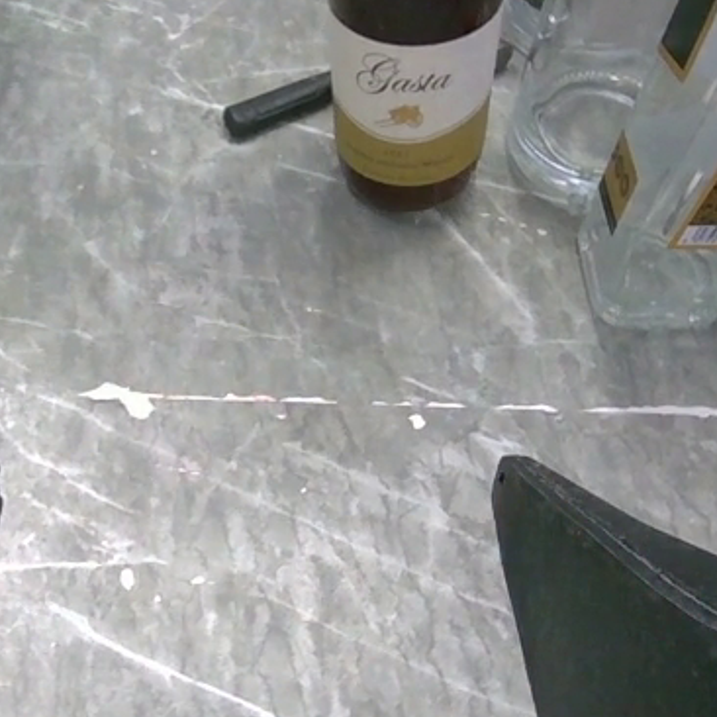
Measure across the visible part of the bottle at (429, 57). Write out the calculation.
Physical size ≈ 7.2 cm
Opposite edges: (330, 57), (494, 57)
Apparent size = 494 − 330 = 164 px
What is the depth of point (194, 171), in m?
0.458
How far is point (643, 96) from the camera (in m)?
0.344
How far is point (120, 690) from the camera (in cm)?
32.7
